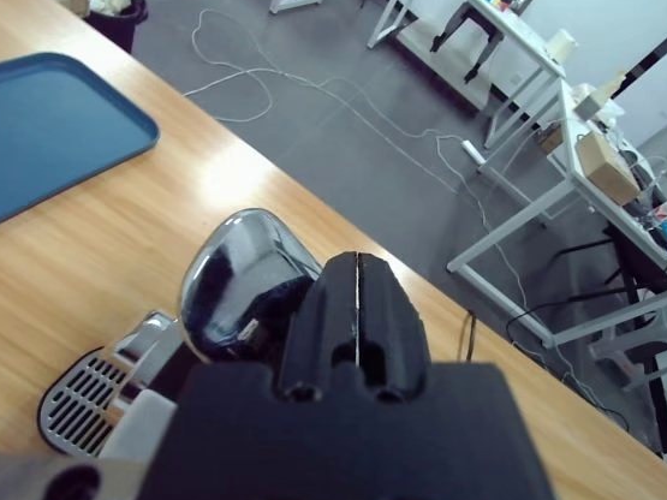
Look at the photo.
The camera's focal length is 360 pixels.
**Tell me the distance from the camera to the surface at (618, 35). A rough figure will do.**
The surface at (618, 35) sits about 3.3 meters away.

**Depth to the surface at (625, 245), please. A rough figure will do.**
2.4 meters or so.

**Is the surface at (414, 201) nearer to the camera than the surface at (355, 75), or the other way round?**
The nearer one is the surface at (414, 201).

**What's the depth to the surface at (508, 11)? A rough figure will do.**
Close to 3.0 meters.

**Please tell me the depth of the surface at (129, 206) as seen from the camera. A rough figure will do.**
The surface at (129, 206) sits about 0.4 meters away.

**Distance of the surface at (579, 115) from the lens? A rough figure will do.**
Close to 2.0 meters.

